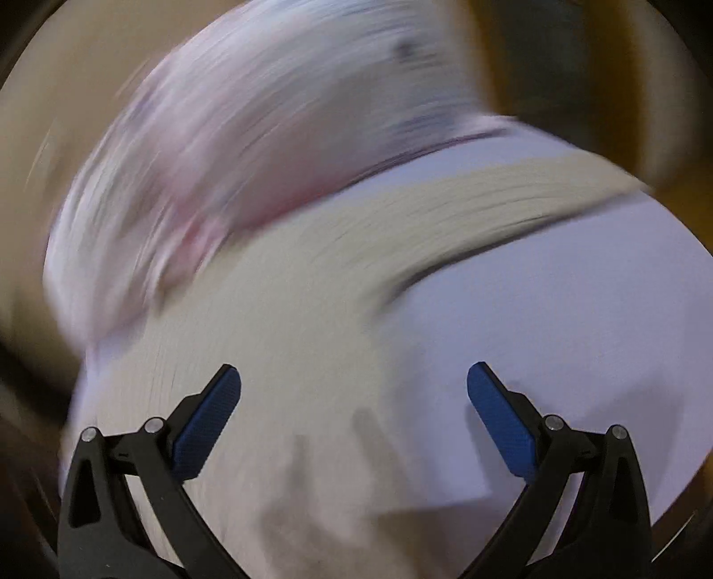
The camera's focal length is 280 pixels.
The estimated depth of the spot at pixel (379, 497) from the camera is 12.1 cm.
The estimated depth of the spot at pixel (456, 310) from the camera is 16.5 cm.
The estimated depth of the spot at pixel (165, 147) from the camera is 29.5 cm.
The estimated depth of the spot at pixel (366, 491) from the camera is 12.6 cm.
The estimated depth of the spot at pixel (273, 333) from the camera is 22.4 cm.
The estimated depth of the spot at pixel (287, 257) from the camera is 26.9 cm.
